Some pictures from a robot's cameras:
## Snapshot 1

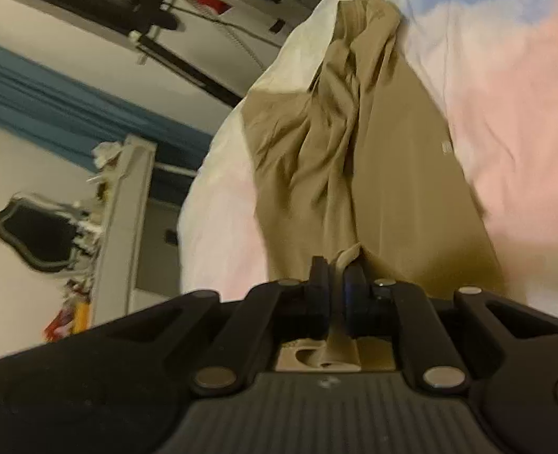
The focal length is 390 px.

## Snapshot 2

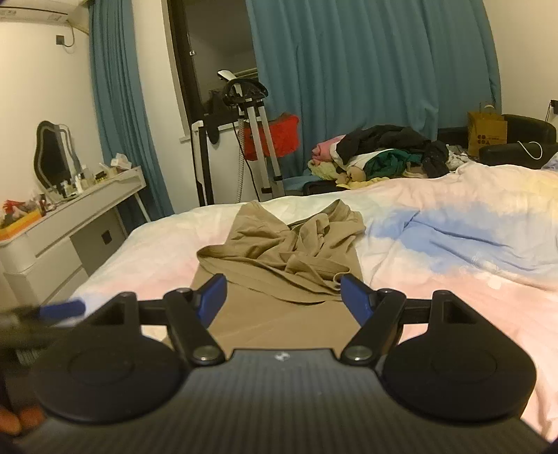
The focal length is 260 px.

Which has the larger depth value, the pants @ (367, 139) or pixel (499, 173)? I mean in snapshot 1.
the pants @ (367, 139)
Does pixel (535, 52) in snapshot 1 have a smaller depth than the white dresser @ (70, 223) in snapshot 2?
yes
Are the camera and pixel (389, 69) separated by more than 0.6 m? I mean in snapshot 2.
yes
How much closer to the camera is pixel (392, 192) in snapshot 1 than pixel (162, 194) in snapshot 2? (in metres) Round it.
1.55 m
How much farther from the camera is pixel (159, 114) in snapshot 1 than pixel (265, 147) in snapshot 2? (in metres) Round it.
0.64 m
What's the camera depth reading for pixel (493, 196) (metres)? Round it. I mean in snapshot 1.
approximately 0.26 m
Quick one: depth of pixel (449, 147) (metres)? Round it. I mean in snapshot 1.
approximately 0.30 m
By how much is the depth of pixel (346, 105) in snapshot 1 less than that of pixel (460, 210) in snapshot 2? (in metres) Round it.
0.08 m
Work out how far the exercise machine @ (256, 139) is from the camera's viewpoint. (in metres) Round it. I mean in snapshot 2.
approximately 1.15 m
